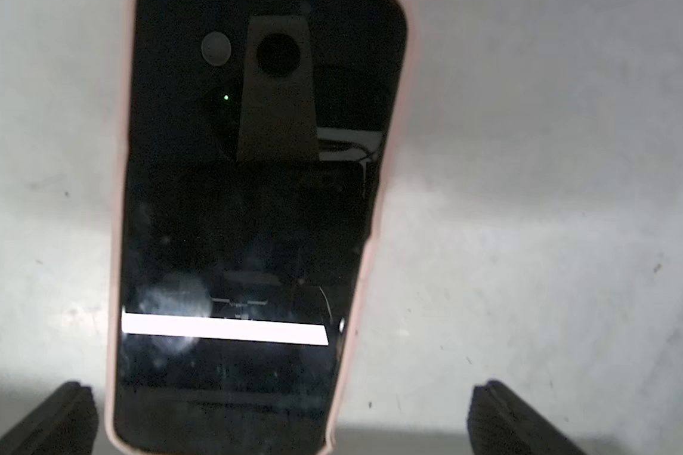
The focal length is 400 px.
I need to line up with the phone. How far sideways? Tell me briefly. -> 1.4 centimeters left, roughly.
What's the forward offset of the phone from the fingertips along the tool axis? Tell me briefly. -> 3.7 centimeters more.
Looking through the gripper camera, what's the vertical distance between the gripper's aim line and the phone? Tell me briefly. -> It's 2.6 centimeters up.
